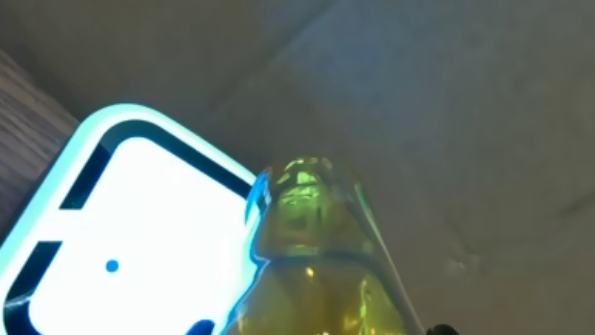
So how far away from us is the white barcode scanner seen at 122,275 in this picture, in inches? 7 inches
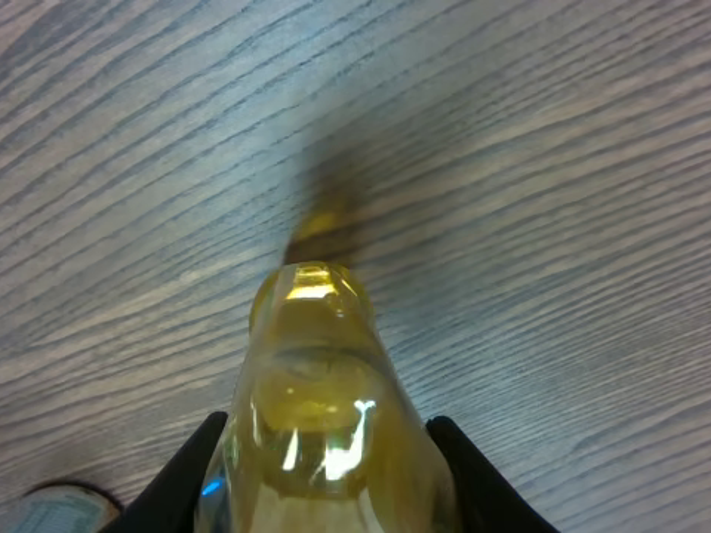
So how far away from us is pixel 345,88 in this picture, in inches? 8 inches
